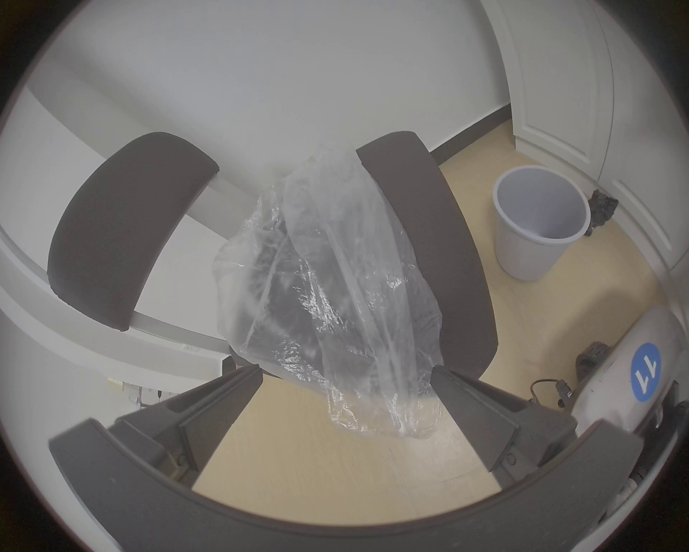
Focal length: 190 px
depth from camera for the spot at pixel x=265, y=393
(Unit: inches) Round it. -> 30 in
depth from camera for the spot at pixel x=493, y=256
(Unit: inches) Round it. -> 19 in
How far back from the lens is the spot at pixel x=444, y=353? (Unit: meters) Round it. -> 0.11 m
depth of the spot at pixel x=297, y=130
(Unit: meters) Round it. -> 0.51 m
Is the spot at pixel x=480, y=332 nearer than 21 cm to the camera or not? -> Yes
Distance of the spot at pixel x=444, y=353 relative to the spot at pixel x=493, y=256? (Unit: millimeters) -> 561 mm
